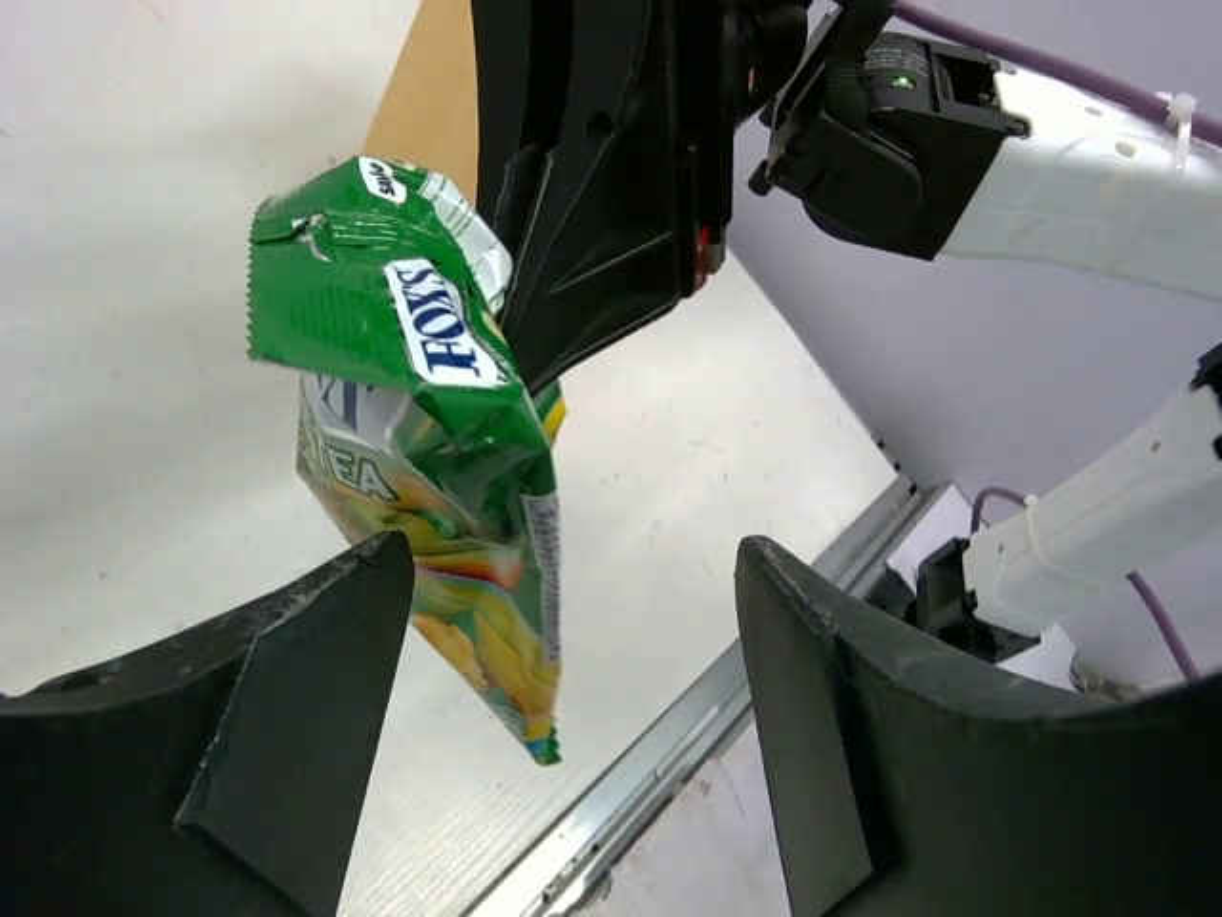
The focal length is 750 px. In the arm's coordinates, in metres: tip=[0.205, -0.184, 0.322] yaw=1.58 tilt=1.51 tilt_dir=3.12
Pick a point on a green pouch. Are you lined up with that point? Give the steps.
Green pouch: pixel (379, 276)
Going straight down, the gripper lands at: (534, 579)
Gap right in the image ≈ -0.050 m
Gap up in the image ≈ 0.040 m
Image right, in the arm's axes = (cos(yaw), sin(yaw)) = (cos(1.58), sin(1.58)) = (-0.009, 1.000)
Image up, in the arm's axes = (-sin(yaw), cos(yaw)) = (-1.000, -0.009)
Move = gap right · image right + gap up · image up = -0.050 · (-0.009, 1.000) + 0.040 · (-1.000, -0.009) = (-0.040, -0.050) m
Goal = tip + move = (0.205, -0.184) + (-0.040, -0.050) = (0.165, -0.234) m
Distance to move = √((-0.040)² + (-0.050)²) = 0.064 m
Lined up (within 0.02 m)? 0.064 ≥ 0.02, so no
